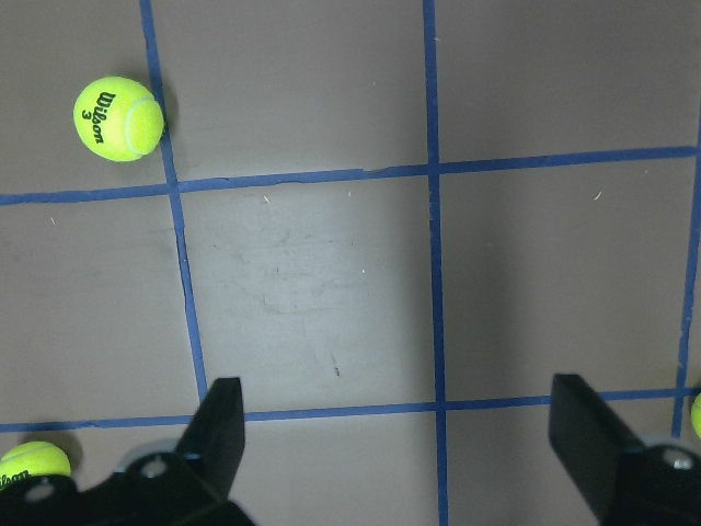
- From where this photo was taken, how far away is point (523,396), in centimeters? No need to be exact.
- It's 51 cm away.
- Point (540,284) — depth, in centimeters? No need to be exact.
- It's roughly 49 cm from the lens.
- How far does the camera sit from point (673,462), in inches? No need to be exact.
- 4 in or so.
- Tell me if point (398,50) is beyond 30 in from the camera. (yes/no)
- no
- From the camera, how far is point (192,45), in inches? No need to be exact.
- Roughly 17 in from the viewpoint.
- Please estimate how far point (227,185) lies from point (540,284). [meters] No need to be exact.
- I'd say 0.31 m.
